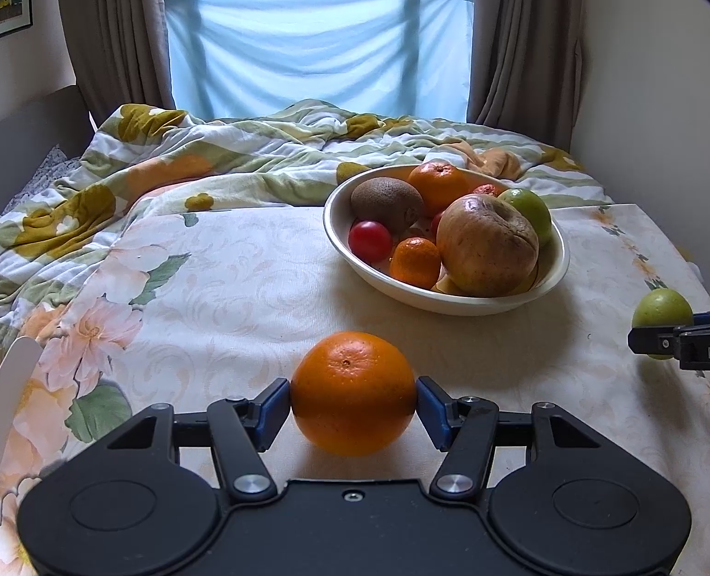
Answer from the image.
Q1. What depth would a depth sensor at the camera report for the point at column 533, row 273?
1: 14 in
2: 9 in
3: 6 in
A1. 2

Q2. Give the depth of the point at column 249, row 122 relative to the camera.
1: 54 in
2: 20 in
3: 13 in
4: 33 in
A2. 4

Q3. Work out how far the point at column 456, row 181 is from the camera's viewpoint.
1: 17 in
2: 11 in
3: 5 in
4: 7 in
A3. 2

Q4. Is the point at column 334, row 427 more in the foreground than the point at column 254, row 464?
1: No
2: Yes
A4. 1

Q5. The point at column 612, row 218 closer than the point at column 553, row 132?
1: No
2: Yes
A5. 2

